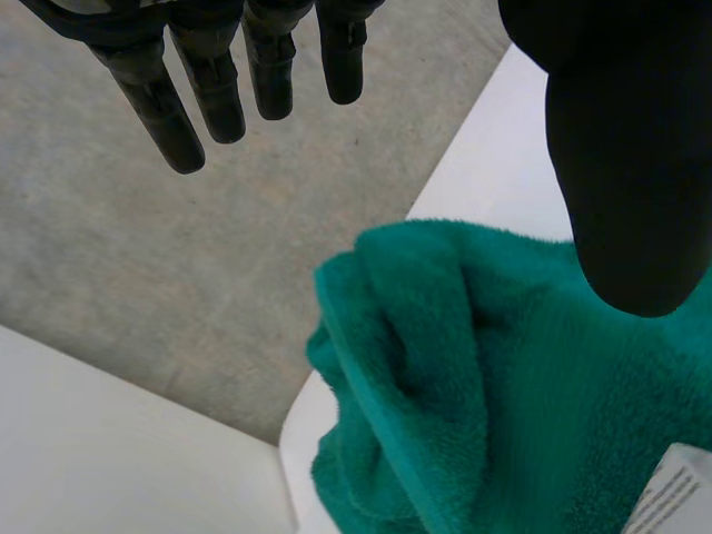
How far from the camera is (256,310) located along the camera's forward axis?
1.638 ft

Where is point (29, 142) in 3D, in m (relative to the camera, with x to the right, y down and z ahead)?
(-0.312, -0.122, 0.412)

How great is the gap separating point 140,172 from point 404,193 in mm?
293

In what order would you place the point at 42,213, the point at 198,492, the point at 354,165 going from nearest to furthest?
the point at 198,492 → the point at 42,213 → the point at 354,165

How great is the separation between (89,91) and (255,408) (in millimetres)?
377

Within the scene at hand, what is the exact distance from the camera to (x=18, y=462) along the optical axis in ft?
0.941

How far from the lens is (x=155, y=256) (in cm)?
45.9

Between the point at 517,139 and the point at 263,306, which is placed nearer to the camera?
the point at 517,139

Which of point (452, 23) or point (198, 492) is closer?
point (198, 492)

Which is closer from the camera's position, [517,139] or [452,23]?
[517,139]

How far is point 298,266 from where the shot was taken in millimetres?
507

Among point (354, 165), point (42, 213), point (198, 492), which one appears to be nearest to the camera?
point (198, 492)

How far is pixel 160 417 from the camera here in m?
0.428

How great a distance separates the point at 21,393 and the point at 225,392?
198 millimetres

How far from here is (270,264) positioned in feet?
1.632

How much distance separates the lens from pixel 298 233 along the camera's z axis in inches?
19.76

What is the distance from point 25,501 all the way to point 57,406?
0.108 meters

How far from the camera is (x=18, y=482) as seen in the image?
27.4cm

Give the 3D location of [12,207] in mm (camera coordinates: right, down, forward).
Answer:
(-330, -61, 415)

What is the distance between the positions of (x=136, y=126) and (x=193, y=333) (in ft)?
0.733

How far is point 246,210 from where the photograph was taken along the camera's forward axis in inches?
18.94

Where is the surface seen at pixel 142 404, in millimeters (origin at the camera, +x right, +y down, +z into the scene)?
(-214, 133, 433)

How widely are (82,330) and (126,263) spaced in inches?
3.25
